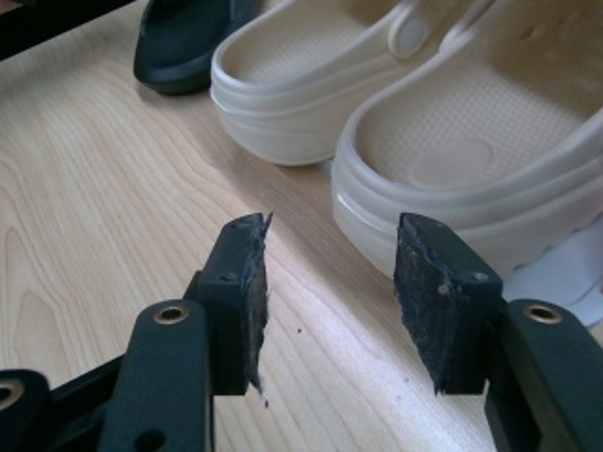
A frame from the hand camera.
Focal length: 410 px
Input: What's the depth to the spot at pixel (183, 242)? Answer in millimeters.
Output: 229 mm.
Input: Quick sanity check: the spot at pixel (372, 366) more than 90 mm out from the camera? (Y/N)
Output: Y.
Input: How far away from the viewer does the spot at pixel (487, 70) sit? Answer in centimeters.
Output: 19.7 cm.
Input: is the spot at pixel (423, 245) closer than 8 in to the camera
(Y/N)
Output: Y.
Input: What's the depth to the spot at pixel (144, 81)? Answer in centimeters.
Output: 31.2 cm.
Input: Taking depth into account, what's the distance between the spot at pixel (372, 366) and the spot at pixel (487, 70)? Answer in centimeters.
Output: 14.9 cm.
